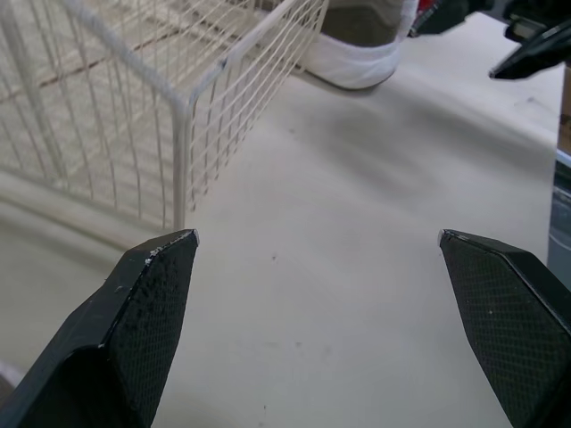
Q1. Say the depth of point (x=343, y=209). Tell me briefly.
A1. Roughly 22.5 cm from the viewpoint.

Q2. What is the distance between the camera and point (x=456, y=111)? Tell me briefly.
A2. Somewhere near 35.3 cm.

Q3. What's the depth to point (x=274, y=94)? Answer in a sentence.
A3. It's roughly 28.7 cm from the lens.

